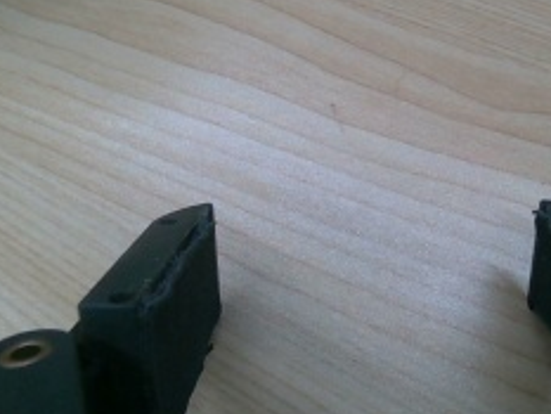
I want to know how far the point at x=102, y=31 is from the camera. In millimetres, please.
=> 153 millimetres
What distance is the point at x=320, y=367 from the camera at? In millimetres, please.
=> 100 millimetres
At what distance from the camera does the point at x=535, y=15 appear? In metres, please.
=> 0.143 metres
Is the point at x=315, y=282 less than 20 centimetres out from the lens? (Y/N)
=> Y
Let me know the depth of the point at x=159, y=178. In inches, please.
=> 4.9 inches
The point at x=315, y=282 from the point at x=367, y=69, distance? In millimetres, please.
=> 63 millimetres
